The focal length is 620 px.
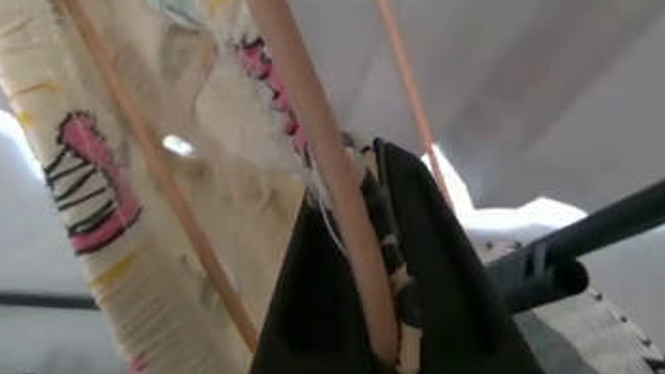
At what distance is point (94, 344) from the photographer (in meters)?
0.96

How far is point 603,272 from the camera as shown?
1.27m

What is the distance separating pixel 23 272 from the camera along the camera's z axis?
971mm

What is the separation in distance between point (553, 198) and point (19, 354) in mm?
968

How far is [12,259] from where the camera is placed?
0.97 meters

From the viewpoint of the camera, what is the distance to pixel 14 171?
101.5 cm

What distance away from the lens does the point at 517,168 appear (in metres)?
1.06

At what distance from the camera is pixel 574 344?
2.642 ft

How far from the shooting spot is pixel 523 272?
421 mm

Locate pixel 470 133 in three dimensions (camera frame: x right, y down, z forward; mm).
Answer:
(221, -85, 982)

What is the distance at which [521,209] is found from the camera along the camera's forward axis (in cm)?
118.6

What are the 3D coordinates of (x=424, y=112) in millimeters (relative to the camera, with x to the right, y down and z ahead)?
(141, -113, 939)

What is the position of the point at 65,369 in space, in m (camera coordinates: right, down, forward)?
(-0.422, 0.289, 0.942)
